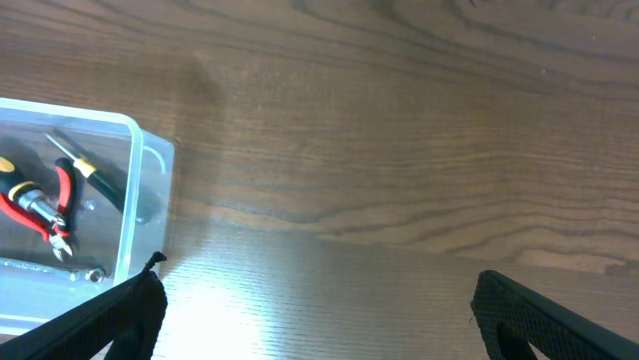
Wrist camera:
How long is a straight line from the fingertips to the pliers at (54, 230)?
14.4 inches away.
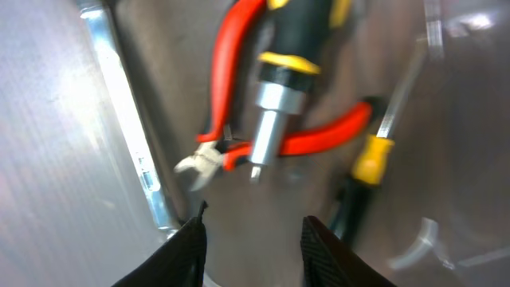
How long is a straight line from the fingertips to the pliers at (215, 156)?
2.0 inches away.
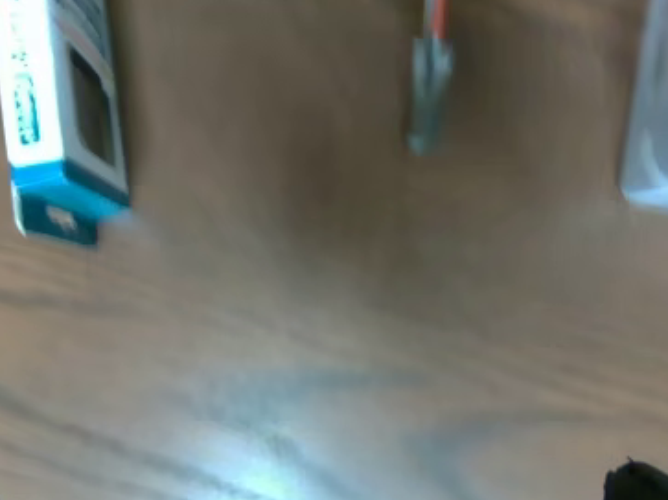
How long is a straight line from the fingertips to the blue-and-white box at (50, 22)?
8.5 inches away.
